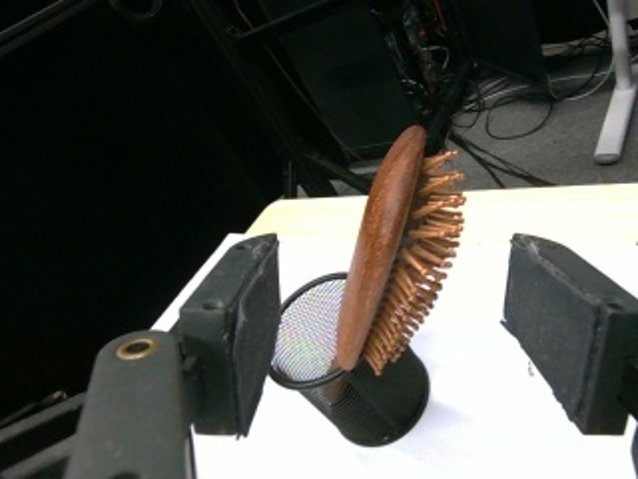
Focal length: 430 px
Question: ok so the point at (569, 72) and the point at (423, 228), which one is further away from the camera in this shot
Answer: point at (569, 72)

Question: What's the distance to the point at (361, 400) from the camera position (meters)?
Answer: 0.276

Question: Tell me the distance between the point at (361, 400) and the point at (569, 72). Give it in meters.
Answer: 1.829

